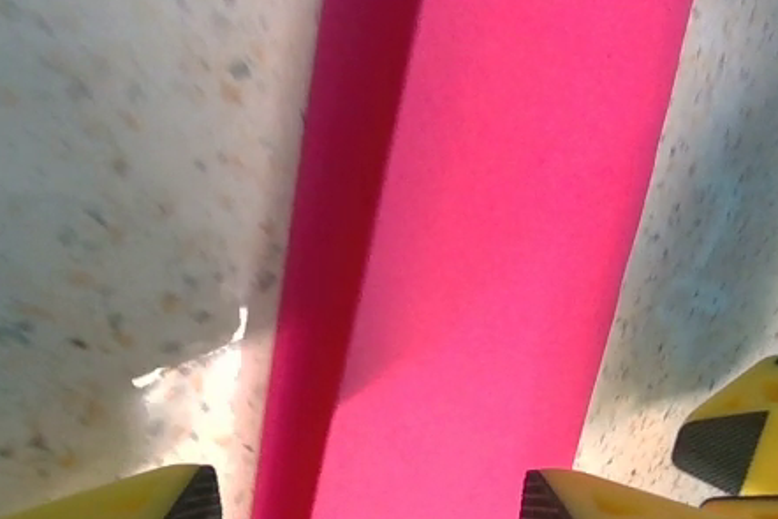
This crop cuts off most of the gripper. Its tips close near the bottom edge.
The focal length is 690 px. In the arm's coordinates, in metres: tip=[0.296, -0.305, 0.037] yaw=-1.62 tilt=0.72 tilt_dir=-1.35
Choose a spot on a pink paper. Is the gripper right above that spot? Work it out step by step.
Pink paper: pixel (555, 9)
Spot straight below the gripper: (269, 421)
Offset right in the picture ≈ 0.065 m
Offset up in the picture ≈ 0.065 m
Picture right, in the arm's axes = (cos(yaw), sin(yaw)) = (cos(-1.62), sin(-1.62)) = (-0.049, -0.999)
Picture up, in the arm's axes = (-sin(yaw), cos(yaw)) = (0.999, -0.049)
Move = offset right × picture right + offset up × picture up = 0.065 × (-0.049, -0.999) + 0.065 × (0.999, -0.049) = (0.062, -0.068) m
Target = tip + move = (0.296, -0.305) + (0.062, -0.068) = (0.358, -0.373) m
Length of the move = √(0.062² + (-0.068)²) = 0.092 m
Lined up (within 0.02 m)? 0.092 ≥ 0.02, so no
